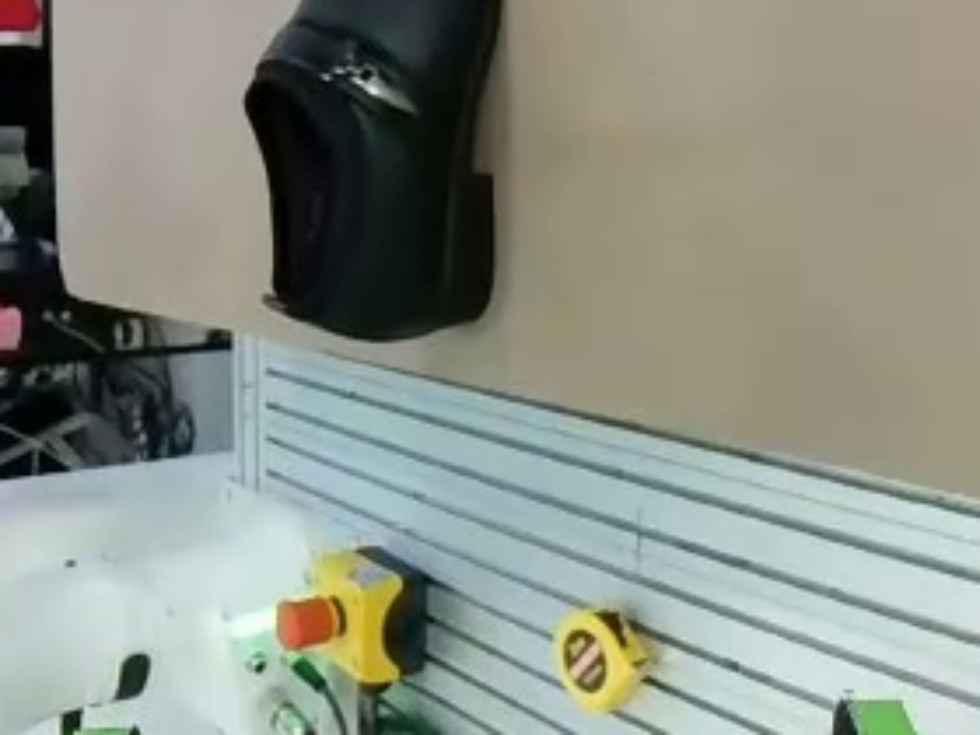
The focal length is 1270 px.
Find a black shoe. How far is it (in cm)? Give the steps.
Pixel: (365, 92)
Endpoints: (269, 55), (489, 63)
Apparent size = √((489 - 269)² + (63 - 55)²) = 220 px
Real size ≈ 10.2 cm
Depth = focal length × real size / apparent size = 1270 × 10.2 / 220 = 58.9 cm
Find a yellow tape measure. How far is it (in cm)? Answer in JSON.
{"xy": [603, 652], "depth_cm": 73.9}
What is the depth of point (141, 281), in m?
0.952
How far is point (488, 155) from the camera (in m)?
0.597
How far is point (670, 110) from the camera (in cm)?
50.1
